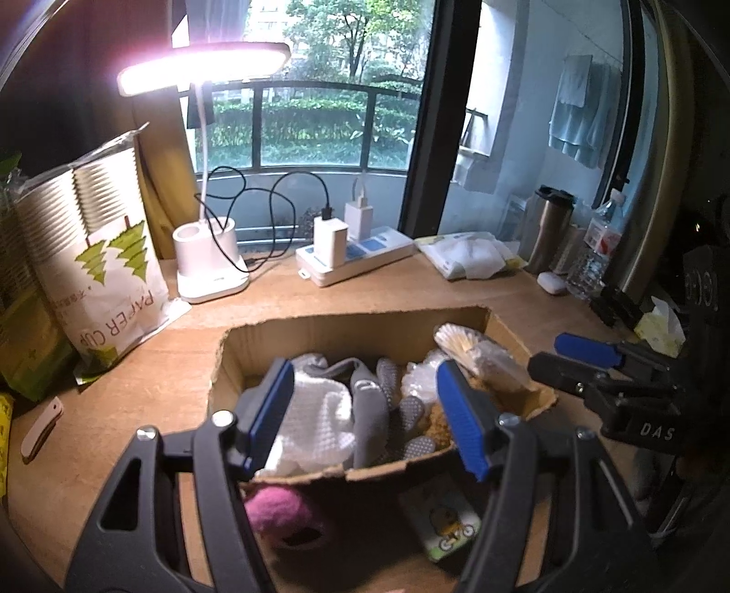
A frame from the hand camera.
camera range to the surface at (508, 277) (m): 0.465
the cardboard box seen at (347, 329) depth estimate (m): 0.247
the small card seen at (450, 525) range from camera (m): 0.139
viewer distance to the pink ball seen at (278, 507) (m): 0.113
the surface at (305, 486) depth (from camera) (m): 0.129
measured depth of the surface at (192, 231) (m): 0.335
sensor-to-surface at (270, 484) distance (m): 0.122
the cardboard box seen at (347, 329) ↔ the surface at (147, 435) distance (m): 0.196
